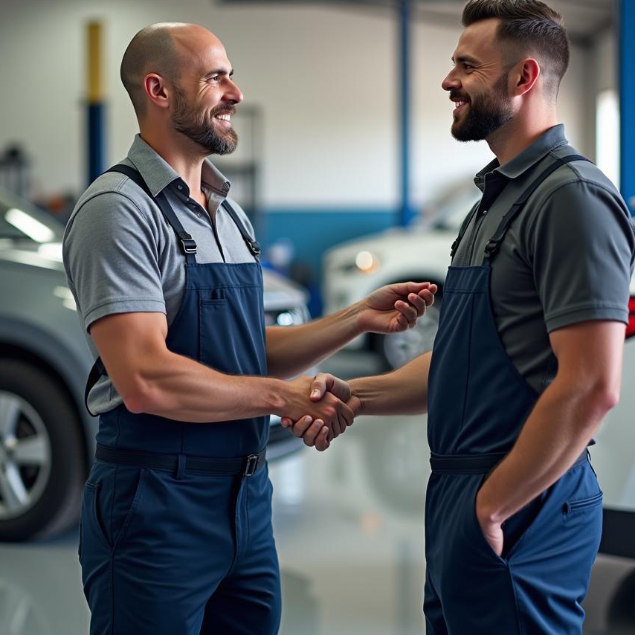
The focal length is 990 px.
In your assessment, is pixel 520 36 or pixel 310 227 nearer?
pixel 520 36

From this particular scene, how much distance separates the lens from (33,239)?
175 inches

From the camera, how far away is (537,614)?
163 cm

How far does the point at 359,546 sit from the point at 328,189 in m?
12.3

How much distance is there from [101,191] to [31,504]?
2.43 meters

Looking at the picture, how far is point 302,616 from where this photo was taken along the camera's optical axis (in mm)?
3308

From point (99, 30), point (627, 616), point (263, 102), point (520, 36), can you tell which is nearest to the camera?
point (520, 36)

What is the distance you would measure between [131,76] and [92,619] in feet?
3.42

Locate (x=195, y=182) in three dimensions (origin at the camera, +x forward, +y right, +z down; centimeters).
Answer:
(201, -25, -27)

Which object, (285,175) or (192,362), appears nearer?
(192,362)

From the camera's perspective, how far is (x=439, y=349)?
1.77 metres

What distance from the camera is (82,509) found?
6.25 feet

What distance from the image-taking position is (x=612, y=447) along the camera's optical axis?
2889 mm

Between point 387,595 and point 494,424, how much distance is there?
202 centimetres

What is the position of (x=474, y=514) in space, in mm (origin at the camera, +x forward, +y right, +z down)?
(1621, 255, 322)

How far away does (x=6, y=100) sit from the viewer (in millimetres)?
15995

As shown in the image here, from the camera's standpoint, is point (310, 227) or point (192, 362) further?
point (310, 227)

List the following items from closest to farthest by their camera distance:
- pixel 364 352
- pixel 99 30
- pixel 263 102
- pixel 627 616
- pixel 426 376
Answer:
pixel 426 376 < pixel 627 616 < pixel 364 352 < pixel 99 30 < pixel 263 102

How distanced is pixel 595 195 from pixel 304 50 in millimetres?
14946

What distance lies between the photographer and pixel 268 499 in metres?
2.01

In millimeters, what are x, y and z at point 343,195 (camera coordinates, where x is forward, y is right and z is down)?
(15949, 413, -1958)

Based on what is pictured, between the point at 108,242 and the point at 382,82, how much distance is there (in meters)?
14.7

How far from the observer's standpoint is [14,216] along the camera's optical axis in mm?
4593
